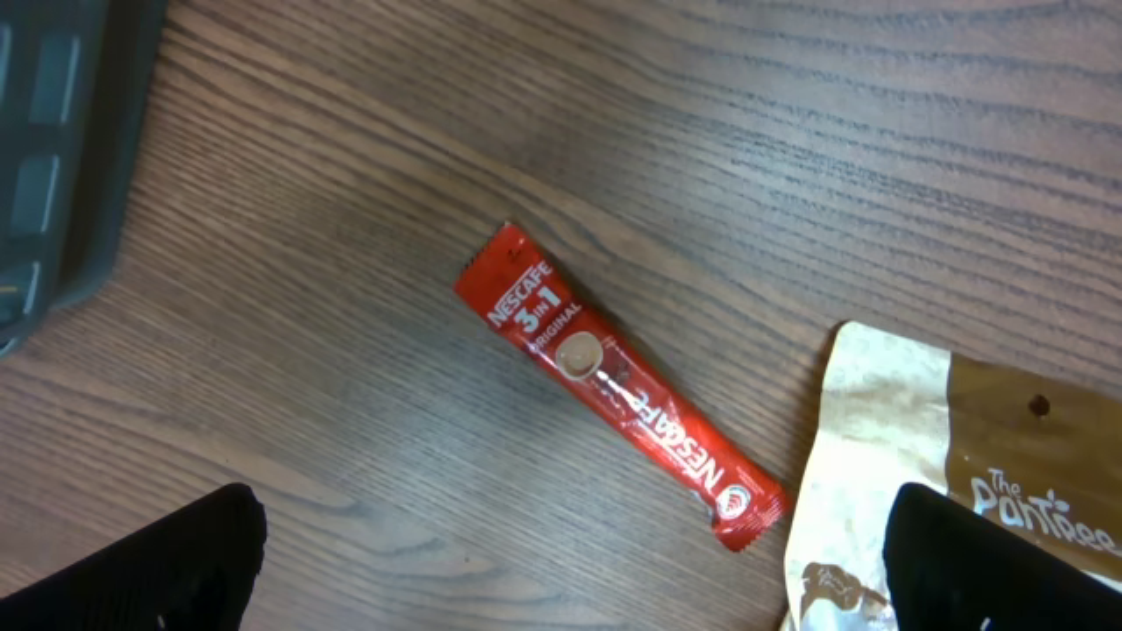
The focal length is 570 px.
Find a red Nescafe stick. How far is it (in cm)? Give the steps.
Pixel: (512, 288)
Edge pixels: (480, 252), (761, 532)
Span in pixels = √((761 − 480)² + (532 − 252)²) = 397 px
True span ≈ 15.5 cm
Depth = focal length × true span / span in pixels = 570 × 15.5 / 397 = 22.3 cm
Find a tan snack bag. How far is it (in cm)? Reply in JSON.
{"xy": [965, 426], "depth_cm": 20.4}
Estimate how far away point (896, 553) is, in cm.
8.8
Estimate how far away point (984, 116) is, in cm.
18.6
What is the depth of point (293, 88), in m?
0.204
